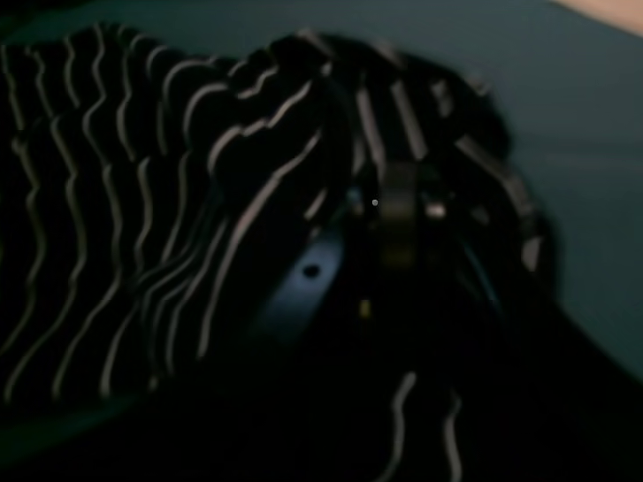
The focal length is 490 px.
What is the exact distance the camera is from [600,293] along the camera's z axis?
0.750ft

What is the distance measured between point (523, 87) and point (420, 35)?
92 mm

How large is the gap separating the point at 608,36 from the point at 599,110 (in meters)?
0.072

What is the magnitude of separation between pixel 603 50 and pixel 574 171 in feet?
0.355

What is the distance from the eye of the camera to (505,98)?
30.4 cm

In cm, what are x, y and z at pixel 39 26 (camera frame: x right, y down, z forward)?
(-24.2, -18.9, 46.5)

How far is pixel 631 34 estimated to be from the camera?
0.303 meters

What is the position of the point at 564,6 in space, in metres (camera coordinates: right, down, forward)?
(0.181, -0.176, 0.330)

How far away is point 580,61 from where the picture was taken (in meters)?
0.303

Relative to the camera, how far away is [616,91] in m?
0.284

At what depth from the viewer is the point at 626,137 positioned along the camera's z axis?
26.6cm

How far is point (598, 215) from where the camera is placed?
248mm

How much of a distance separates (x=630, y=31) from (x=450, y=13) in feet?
0.430

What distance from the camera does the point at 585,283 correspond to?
233 mm

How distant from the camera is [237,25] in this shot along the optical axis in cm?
40.5

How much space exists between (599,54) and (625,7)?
5.5 centimetres

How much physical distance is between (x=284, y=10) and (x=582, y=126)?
0.257 metres

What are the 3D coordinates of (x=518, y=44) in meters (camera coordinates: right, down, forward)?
(0.141, -0.141, 0.324)
